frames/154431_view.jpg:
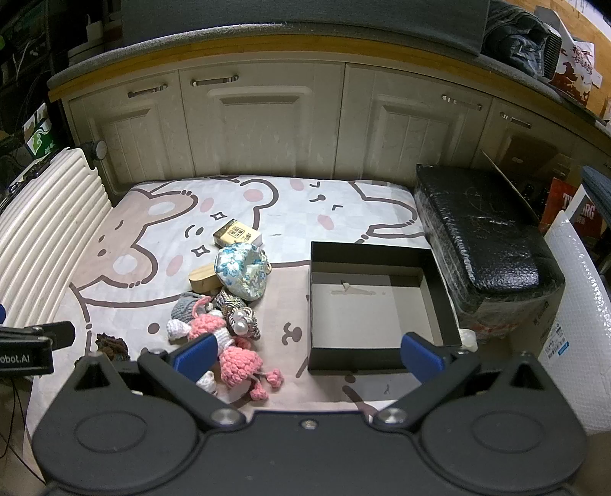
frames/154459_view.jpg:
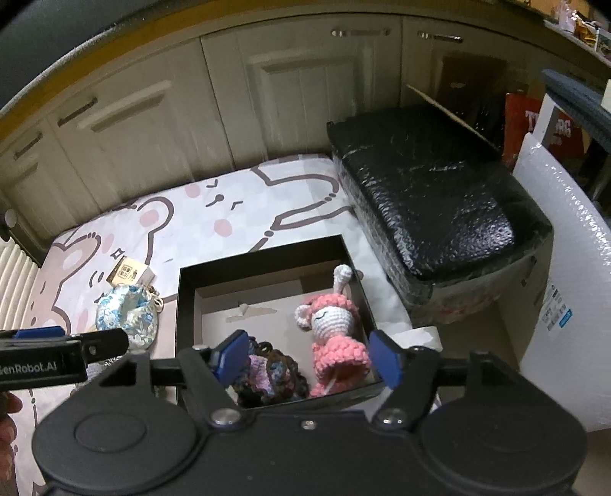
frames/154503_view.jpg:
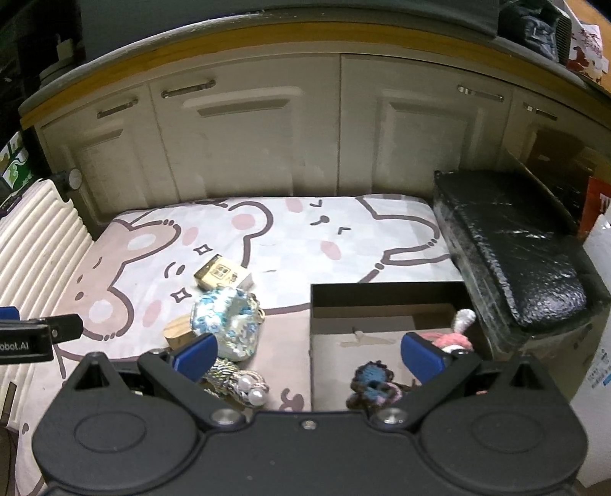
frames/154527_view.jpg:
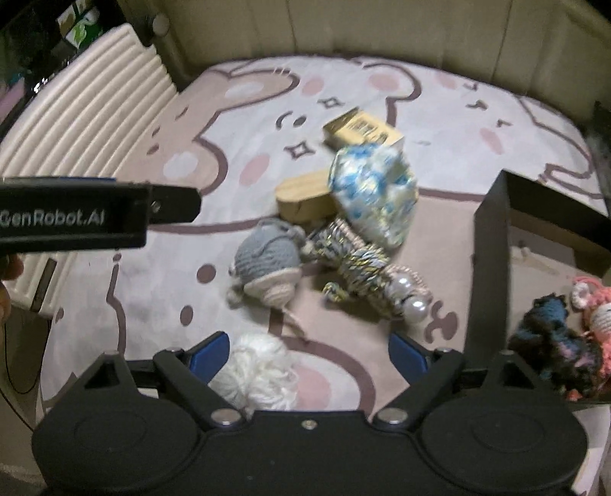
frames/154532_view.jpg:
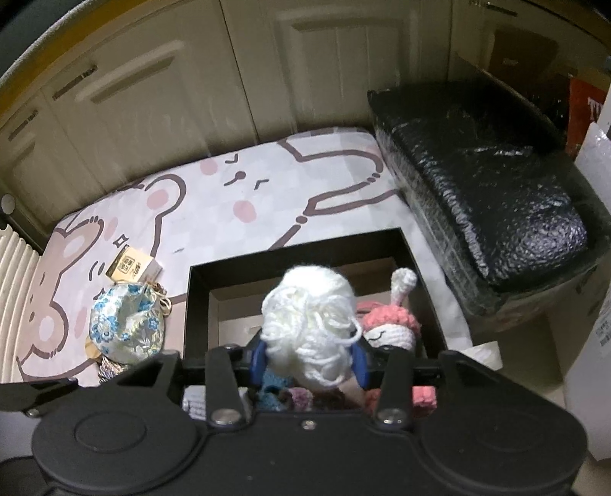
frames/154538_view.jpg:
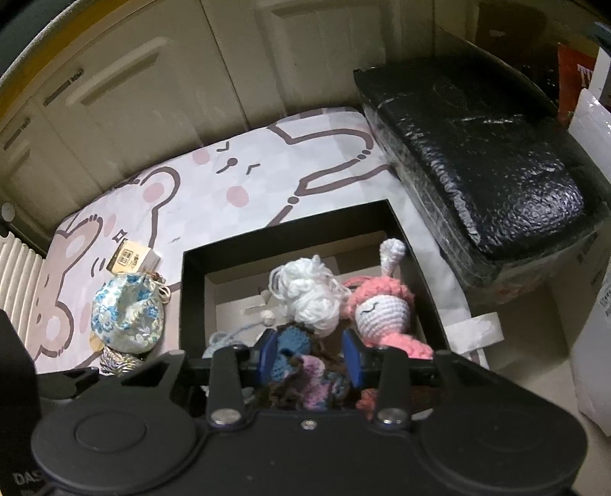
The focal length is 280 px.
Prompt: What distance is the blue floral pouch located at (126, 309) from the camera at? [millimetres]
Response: 264 mm

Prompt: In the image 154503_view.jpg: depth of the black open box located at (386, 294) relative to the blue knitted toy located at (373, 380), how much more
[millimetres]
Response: 81 mm

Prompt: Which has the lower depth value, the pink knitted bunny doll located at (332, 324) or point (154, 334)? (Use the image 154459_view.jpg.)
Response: The pink knitted bunny doll located at (332, 324)

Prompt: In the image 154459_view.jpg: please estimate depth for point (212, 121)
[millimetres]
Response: 462 mm

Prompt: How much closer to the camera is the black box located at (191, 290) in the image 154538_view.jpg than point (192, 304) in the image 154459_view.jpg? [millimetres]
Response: 75 mm

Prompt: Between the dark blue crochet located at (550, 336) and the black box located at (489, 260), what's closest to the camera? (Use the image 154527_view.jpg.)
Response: The dark blue crochet

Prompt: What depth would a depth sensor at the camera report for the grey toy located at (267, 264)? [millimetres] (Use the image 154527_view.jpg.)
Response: 206 mm

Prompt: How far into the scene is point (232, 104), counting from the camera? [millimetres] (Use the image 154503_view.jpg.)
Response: 441 mm

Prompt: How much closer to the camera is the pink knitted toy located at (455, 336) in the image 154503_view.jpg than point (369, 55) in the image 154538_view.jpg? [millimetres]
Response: 81 mm

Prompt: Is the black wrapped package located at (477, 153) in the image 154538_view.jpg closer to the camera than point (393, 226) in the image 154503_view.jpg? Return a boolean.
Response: True

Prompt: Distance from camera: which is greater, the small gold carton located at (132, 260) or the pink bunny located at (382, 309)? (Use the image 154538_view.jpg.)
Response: The small gold carton

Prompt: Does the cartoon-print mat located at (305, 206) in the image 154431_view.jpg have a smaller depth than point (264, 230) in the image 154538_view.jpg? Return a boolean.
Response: False

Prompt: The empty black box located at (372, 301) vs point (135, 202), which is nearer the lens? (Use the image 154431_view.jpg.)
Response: The empty black box located at (372, 301)

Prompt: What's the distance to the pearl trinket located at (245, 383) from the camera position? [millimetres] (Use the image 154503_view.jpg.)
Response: 272 mm

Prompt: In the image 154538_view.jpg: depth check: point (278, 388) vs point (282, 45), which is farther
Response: Point (282, 45)

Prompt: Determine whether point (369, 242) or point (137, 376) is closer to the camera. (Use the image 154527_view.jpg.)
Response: Point (137, 376)

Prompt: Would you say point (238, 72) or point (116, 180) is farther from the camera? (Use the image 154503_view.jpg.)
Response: Point (116, 180)

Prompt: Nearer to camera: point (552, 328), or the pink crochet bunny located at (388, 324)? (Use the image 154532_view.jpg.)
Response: The pink crochet bunny located at (388, 324)

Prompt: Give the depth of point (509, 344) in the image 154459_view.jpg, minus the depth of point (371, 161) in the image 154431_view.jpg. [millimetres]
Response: -206 mm

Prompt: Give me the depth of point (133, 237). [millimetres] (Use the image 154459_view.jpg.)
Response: 464 mm

